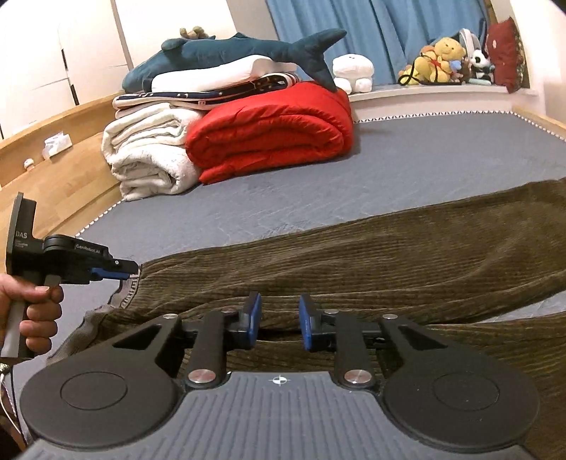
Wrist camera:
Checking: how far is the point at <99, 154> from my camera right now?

~112.7cm

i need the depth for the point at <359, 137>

~97.5cm

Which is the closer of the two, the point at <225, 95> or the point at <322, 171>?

The point at <322, 171>

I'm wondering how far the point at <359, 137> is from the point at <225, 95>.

~54.8cm

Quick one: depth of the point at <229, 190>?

~85.2cm

